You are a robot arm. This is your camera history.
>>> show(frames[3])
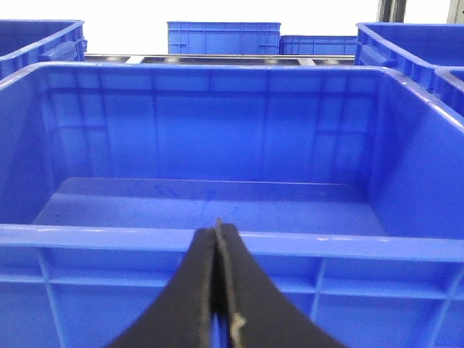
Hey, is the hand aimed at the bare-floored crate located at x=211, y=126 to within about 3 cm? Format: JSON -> {"result": false}
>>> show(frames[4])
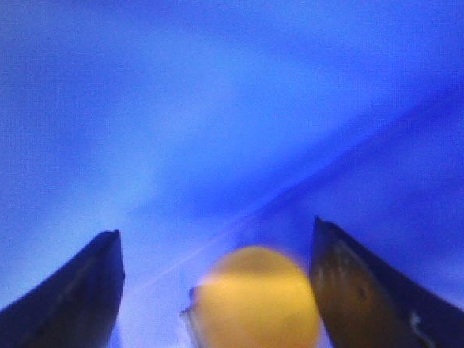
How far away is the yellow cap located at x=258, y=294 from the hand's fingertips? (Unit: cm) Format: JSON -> {"result_cm": 2.2}
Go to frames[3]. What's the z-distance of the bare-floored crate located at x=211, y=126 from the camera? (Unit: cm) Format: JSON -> {"result_cm": 49.7}
